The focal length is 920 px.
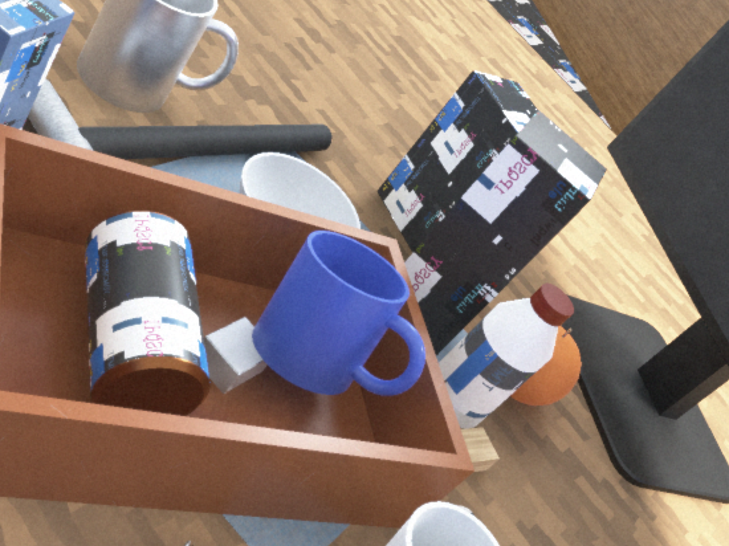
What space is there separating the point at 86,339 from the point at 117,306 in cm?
5.6

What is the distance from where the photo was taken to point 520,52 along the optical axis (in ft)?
4.546

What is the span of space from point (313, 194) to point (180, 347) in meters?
0.291

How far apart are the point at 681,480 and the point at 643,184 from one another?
0.307m

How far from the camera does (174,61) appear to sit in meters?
0.727

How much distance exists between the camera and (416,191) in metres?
0.840

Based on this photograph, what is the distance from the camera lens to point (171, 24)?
0.695 metres

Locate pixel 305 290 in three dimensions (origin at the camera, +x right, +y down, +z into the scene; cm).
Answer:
(-3.7, 1.1, 57.3)

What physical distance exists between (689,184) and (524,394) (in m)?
0.308

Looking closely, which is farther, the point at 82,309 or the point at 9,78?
the point at 82,309

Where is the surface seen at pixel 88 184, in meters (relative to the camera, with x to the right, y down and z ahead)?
(-0.173, -0.055, 0.576)

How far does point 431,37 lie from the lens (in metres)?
1.223

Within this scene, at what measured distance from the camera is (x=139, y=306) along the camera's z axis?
20.51 inches

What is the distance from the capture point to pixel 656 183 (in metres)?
0.940

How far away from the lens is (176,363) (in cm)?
50.5

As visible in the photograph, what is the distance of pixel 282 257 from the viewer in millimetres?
669

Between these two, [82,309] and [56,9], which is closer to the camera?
[56,9]

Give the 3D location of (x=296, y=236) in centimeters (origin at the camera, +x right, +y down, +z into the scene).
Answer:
(-4.9, -2.6, 65.5)

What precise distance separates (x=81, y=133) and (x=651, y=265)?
29.02 inches

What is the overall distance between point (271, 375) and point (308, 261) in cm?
10.2
